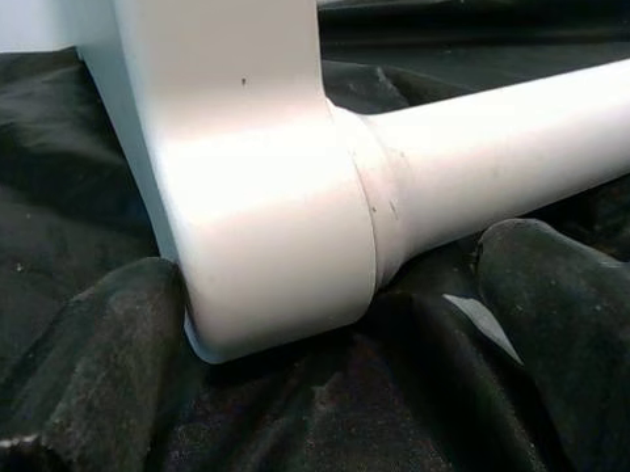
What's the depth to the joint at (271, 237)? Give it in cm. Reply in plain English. 9.4cm from the camera.
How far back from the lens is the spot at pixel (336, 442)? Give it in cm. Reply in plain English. The camera is 10.3cm from the spot at pixel (336, 442).
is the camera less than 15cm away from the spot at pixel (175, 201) Yes
